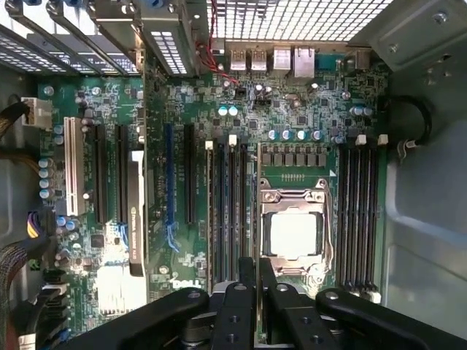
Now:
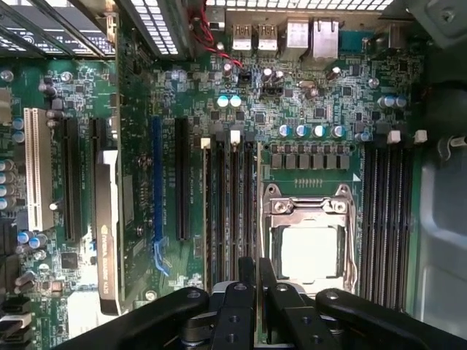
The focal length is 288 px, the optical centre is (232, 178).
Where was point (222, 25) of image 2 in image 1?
[222, 51]
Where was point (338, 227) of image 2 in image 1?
[318, 213]
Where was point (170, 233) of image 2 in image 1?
[179, 219]
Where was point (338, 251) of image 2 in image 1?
[317, 233]
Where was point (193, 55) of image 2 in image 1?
[199, 73]
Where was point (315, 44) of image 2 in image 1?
[296, 67]
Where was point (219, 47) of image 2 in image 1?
[219, 67]
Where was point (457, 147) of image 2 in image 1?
[411, 148]
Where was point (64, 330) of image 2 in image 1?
[93, 298]
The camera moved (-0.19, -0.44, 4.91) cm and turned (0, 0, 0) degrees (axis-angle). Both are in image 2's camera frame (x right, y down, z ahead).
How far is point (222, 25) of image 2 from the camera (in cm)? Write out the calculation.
Same point in image 1: (222, 51)
Lens distortion: small
Without the rotation = (222, 51) rotated by (0, 0, 0) degrees = (222, 51)
Disparity in y = 51 - 25 = 26 px
Pixels from centre = 51 - 178 = -127 px
Depth = (focal length * move down - pixels from centre * move ahead) / disparity = (288 * (-0.44) - (-127) * 4.91) / 26 = (-126.72 - (-623.57)) / 26 = 496.85 / 26 = 19.1 cm
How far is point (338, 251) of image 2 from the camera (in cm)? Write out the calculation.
Same point in image 1: (317, 233)
Lens distortion: small
Without the rotation = (317, 233) rotated by (0, 0, 0) degrees = (317, 233)
Disparity in x = 317 - 338 = -21 px
Pixels from centre = 317 - 232 = 85 px
Depth = (focal length * move right - pixels from centre * move ahead) / disparity = (288 * (-0.19) - 85 * 4.91) / (-21) = (-54.72 - 417.35) / (-21) = -472.07 / (-21) = 22.5 cm
